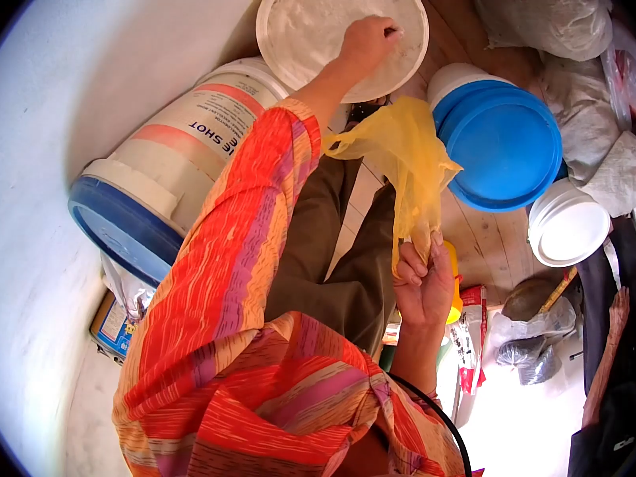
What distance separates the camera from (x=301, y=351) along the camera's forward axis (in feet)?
0.676

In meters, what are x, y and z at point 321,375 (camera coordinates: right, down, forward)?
(0.003, 0.111, 0.174)

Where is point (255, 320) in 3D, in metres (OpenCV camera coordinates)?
(-0.042, 0.055, 0.154)

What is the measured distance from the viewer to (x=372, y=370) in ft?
0.678

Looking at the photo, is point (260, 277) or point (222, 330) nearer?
point (222, 330)

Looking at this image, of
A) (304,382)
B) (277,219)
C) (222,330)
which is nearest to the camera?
(222,330)

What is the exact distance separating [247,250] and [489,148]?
49.5 centimetres

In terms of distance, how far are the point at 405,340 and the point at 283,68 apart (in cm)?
53.7

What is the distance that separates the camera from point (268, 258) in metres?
0.192

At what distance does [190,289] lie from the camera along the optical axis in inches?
5.47

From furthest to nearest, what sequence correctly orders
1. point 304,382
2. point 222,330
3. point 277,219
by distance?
point 277,219
point 304,382
point 222,330

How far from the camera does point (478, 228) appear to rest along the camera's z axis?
3.260 feet

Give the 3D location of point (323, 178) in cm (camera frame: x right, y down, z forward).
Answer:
(1.4, -15.6, 62.0)

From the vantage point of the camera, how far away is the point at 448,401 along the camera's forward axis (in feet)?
4.331

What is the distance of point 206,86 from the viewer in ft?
1.166

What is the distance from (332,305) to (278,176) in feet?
1.095

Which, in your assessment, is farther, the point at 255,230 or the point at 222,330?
the point at 255,230

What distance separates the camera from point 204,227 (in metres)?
0.178

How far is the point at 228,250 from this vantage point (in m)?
0.166

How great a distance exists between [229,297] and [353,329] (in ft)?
1.268

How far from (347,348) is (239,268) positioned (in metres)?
0.130

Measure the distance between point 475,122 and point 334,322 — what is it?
485 mm
